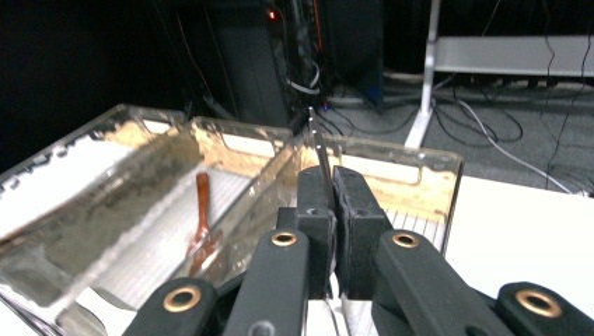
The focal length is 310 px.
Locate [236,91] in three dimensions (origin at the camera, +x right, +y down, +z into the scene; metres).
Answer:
(-0.294, -0.369, 1.474)

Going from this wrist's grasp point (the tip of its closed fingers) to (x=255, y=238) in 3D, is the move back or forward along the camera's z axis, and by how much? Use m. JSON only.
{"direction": "forward", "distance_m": 0.161}

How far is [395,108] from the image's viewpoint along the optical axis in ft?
5.47

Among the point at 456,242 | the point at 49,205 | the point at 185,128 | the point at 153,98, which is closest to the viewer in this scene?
the point at 456,242

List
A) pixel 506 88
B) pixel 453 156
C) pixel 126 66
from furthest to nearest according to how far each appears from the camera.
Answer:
pixel 506 88, pixel 126 66, pixel 453 156

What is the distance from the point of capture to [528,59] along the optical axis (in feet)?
4.06

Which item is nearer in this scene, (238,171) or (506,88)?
(238,171)

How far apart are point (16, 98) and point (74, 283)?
88.8 centimetres

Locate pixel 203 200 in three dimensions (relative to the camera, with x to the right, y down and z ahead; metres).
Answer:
(-0.114, 0.041, 0.374)

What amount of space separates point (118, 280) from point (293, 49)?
147.5 cm

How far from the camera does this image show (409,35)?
5.690ft

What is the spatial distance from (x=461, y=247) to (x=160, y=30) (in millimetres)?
1347

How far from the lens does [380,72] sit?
4.479 ft

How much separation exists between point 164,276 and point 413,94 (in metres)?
1.70

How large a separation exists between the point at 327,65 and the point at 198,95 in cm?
80.5

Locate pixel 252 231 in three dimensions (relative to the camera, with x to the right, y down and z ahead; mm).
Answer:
(-39, 56, 268)

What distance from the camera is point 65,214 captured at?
30.7cm

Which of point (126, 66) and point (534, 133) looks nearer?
point (126, 66)

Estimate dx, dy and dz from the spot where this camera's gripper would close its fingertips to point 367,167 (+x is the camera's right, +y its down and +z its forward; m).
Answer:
(0.066, -0.007, 0.211)

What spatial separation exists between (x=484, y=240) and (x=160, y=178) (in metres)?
0.36

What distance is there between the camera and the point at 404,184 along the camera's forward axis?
1.024 ft

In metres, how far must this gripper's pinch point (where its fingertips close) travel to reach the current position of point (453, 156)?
0.20

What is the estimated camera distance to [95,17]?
104.4cm

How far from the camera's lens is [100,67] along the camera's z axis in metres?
1.08

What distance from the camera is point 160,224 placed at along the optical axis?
1.217ft

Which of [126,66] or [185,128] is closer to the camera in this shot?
[185,128]

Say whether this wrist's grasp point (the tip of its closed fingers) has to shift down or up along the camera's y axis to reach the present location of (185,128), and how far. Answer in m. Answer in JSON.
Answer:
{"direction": "up", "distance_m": 0.058}
